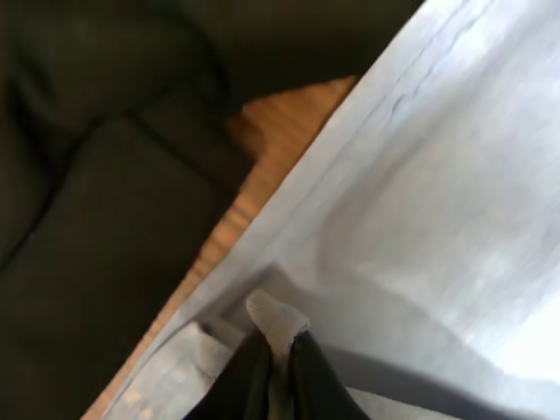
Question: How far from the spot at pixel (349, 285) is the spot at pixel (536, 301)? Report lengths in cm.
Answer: 6.2

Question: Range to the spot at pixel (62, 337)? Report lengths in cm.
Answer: 14.3

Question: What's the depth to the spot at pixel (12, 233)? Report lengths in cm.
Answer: 13.1

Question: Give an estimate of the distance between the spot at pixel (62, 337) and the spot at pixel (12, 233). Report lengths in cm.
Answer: 4.3

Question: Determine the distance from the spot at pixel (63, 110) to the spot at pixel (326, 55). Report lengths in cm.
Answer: 8.1

